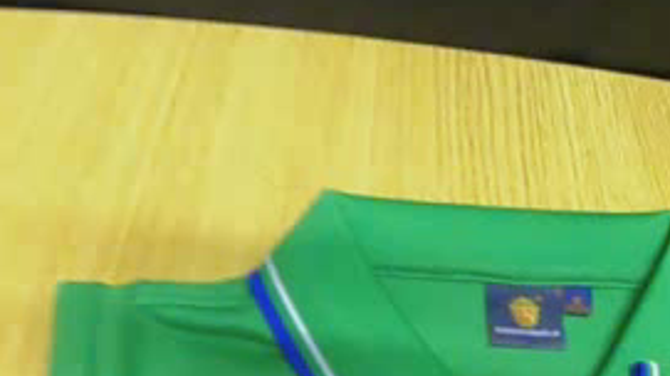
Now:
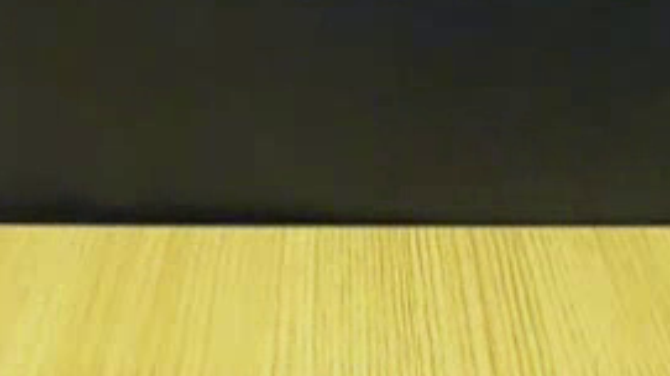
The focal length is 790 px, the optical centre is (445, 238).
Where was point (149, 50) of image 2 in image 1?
out of view
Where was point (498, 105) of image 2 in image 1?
out of view
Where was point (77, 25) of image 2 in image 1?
out of view
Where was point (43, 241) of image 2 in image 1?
out of view
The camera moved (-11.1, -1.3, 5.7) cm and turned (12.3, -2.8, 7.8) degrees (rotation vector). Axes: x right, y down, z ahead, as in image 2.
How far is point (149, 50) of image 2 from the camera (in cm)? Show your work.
Match in image 1: out of view, so can't triangulate
Estimated depth ≈ 22.6 cm
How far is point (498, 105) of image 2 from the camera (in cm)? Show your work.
Match in image 1: out of view, so can't triangulate
Estimated depth ≈ 25.7 cm
